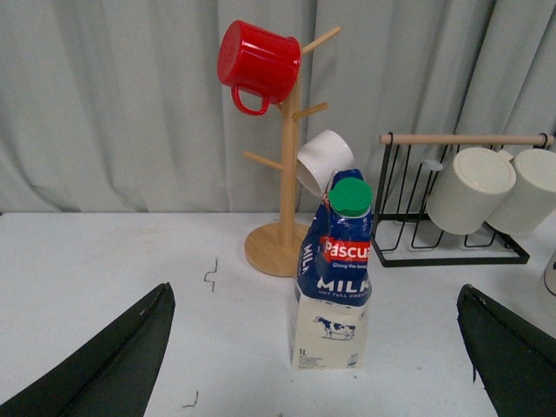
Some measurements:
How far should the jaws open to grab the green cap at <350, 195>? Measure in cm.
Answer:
Probably around 3.0 centimetres.
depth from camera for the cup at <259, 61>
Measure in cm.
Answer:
Roughly 34.9 centimetres.
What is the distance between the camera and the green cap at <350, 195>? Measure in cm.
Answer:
Maybe 26.2 centimetres.
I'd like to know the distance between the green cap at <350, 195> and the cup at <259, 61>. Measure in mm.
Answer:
Straight line: 181 millimetres.
